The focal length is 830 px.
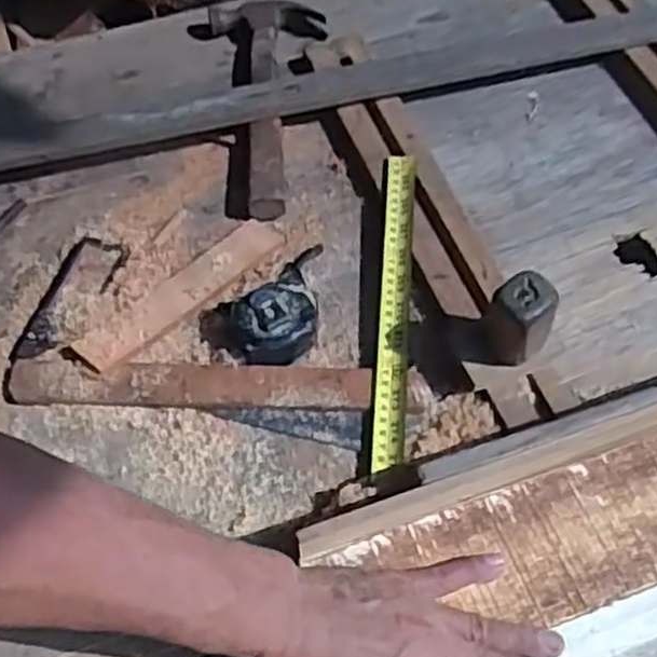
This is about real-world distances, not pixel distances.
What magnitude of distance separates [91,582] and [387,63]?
59.8 centimetres

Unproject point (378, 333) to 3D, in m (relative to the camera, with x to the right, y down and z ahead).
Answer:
(0.038, 0.006, 0.627)

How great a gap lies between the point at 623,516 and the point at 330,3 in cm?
60.7

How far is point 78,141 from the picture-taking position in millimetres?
745

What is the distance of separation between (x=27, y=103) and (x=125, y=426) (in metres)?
0.40

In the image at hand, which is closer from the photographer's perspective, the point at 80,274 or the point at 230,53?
the point at 80,274

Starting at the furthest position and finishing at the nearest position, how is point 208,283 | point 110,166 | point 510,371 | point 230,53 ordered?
point 230,53, point 110,166, point 208,283, point 510,371

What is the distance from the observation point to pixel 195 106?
75.8cm

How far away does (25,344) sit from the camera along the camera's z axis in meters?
0.64

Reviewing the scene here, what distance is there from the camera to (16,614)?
34.1 centimetres

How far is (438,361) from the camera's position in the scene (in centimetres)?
62.6

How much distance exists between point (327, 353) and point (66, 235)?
256mm

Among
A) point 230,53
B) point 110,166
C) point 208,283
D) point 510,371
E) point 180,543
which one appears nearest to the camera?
point 180,543

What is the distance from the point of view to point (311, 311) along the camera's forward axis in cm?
62.6

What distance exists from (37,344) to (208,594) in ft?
1.07

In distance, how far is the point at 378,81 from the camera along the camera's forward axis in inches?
30.89

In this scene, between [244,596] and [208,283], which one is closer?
[244,596]

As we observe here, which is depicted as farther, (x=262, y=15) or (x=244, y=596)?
(x=262, y=15)

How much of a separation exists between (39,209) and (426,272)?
0.35 metres

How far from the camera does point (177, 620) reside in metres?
0.37

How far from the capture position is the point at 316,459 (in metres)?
0.58

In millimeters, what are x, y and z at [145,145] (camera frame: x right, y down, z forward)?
(-160, -157, 763)

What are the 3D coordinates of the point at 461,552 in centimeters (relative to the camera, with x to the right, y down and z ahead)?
(8.3, 14.0, 50.2)
